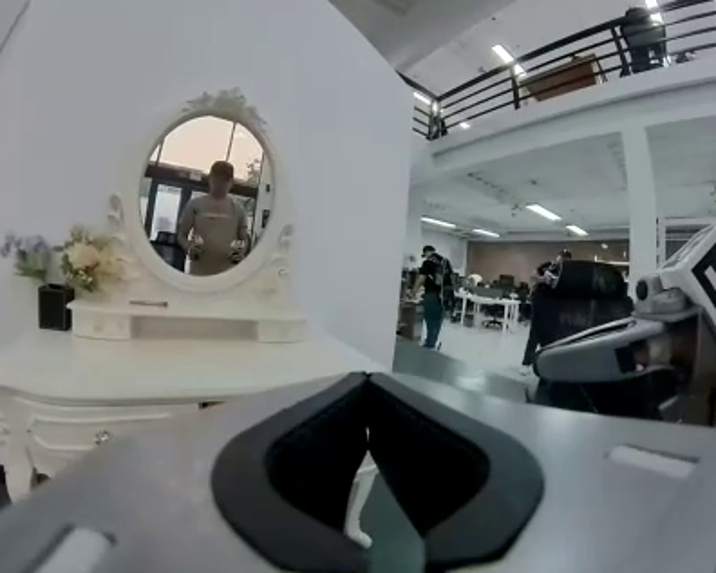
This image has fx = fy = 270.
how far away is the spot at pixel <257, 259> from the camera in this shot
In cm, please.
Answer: 101.2 cm
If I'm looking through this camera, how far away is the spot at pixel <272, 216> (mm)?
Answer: 1016 mm
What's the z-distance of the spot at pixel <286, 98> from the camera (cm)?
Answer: 97.0 cm
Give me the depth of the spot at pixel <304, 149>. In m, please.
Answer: 1.061 m
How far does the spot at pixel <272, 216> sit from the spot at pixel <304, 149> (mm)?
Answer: 334 mm
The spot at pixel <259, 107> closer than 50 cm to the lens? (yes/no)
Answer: No
